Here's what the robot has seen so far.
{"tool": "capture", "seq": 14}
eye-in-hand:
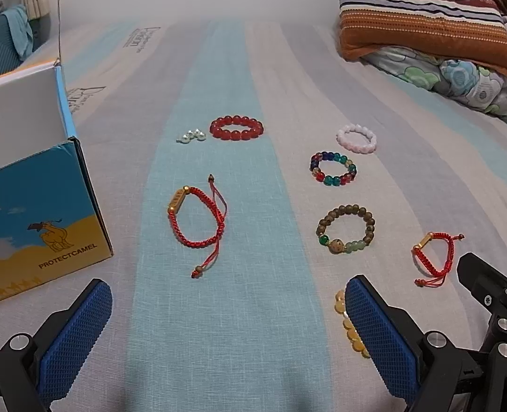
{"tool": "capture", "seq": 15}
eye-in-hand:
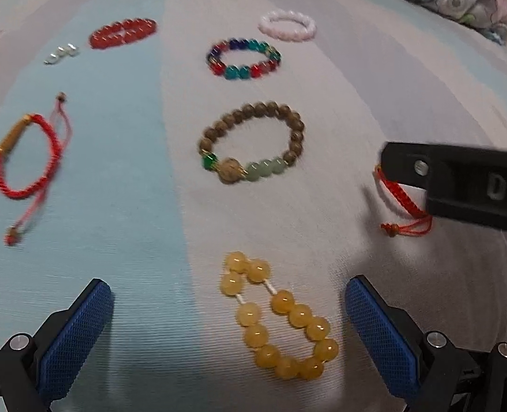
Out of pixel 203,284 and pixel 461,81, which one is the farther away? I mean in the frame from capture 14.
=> pixel 461,81
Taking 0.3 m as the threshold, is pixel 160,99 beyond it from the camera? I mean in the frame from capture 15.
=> No
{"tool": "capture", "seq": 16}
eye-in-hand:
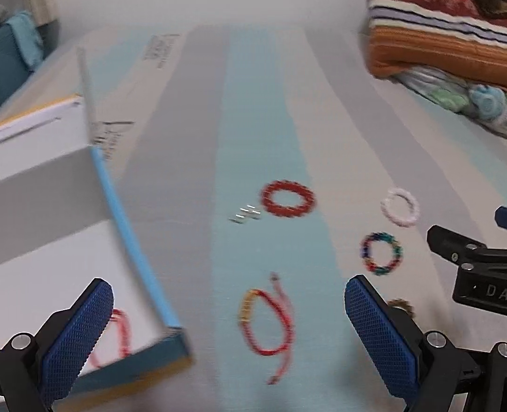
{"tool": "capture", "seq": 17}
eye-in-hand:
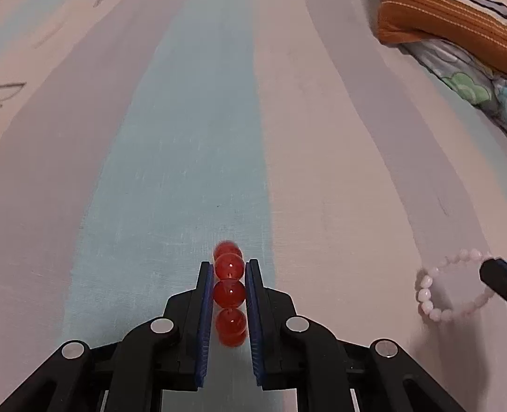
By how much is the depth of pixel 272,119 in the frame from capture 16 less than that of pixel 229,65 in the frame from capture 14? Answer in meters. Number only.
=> 0.092
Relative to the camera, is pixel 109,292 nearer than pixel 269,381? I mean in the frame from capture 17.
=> No
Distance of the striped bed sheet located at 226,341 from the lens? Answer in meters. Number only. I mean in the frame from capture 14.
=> 0.187
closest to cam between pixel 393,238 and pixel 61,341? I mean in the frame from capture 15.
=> pixel 61,341
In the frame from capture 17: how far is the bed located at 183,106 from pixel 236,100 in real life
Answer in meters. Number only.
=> 0.064
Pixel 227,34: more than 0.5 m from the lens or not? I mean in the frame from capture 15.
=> No
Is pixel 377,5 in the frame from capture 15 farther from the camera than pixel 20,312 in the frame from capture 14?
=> Yes
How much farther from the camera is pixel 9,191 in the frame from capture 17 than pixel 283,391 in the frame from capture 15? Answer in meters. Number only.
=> 0.096
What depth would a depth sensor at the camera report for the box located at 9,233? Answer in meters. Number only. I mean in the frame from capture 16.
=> 0.265
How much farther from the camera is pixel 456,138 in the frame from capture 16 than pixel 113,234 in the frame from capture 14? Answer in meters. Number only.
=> 0.373
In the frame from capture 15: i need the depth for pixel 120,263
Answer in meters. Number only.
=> 0.120
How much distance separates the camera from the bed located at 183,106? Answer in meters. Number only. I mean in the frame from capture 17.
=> 0.300
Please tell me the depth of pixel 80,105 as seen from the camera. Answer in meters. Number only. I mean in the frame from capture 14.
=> 0.460
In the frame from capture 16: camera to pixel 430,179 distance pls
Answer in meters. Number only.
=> 0.474
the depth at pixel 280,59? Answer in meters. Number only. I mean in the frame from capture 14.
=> 0.746
